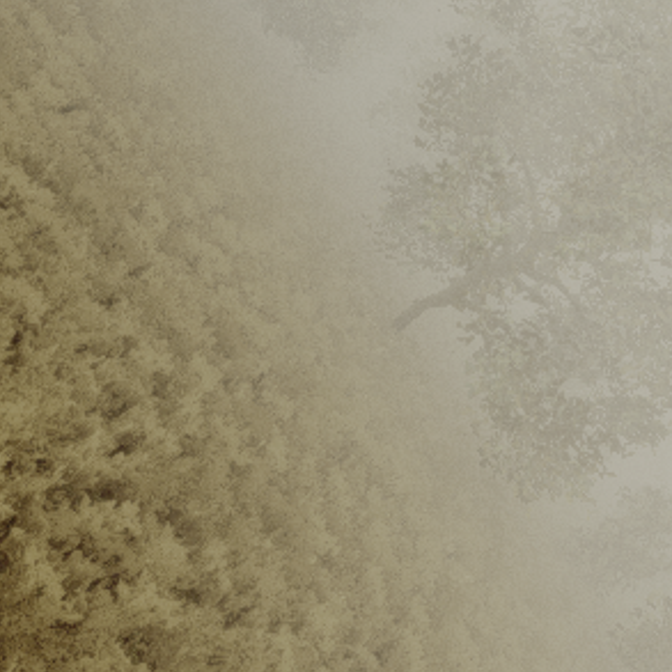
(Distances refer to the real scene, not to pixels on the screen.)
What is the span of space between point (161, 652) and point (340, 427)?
611 centimetres

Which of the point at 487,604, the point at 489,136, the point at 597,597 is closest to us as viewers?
the point at 487,604

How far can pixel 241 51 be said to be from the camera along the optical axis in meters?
27.8

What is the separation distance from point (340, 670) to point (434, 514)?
6964 mm

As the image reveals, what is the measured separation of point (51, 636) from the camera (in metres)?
5.18

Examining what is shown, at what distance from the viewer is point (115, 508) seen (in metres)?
7.16

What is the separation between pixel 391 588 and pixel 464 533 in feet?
15.5

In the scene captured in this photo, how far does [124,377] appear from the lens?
8.24m

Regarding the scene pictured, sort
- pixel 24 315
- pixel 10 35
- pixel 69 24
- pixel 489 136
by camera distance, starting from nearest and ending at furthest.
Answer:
pixel 24 315, pixel 10 35, pixel 69 24, pixel 489 136

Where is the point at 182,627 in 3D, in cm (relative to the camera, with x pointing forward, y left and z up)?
(645, 128, -242)

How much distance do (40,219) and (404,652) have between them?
6.80 meters

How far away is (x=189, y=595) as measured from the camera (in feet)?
24.1

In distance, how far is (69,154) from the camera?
9501 mm

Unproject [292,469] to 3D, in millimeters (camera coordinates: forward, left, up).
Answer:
(10216, 574, -1770)

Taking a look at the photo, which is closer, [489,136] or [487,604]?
[487,604]

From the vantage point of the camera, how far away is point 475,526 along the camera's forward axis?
1595cm

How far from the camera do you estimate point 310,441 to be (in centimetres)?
1114

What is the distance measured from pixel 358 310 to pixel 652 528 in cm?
1175

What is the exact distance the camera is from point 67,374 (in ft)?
23.5

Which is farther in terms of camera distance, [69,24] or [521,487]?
[521,487]

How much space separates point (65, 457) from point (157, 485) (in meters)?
1.43

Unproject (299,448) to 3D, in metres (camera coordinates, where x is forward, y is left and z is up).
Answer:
(10.89, 0.51, -1.59)

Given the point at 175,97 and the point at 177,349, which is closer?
the point at 177,349
